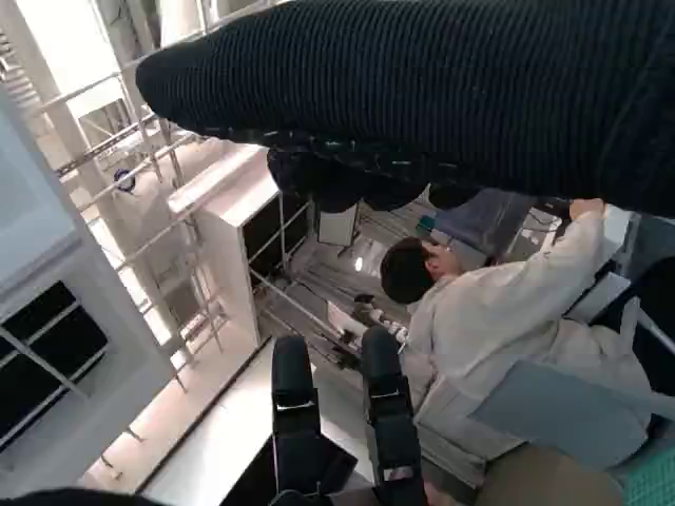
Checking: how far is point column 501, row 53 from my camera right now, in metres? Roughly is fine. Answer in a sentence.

Relative to the camera, point column 501, row 53 sits at a depth of 0.06 m.

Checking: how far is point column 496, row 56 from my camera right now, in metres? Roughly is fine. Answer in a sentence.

Relative to the camera, point column 496, row 56 sits at a depth of 0.06 m.

